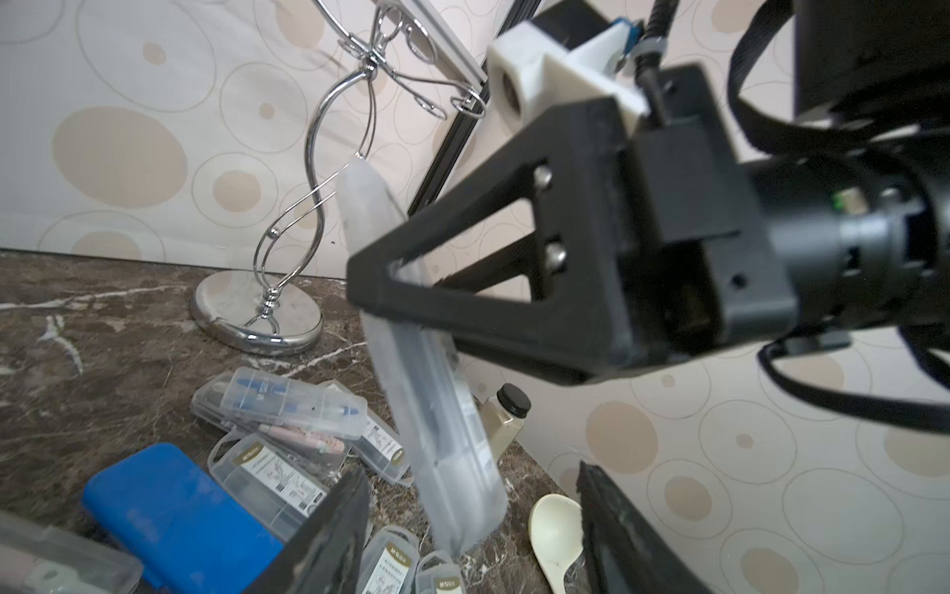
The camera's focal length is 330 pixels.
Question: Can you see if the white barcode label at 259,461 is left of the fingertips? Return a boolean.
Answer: true

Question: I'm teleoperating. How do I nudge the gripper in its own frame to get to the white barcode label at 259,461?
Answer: left 0.170 m, then down 0.143 m, then forward 0.120 m

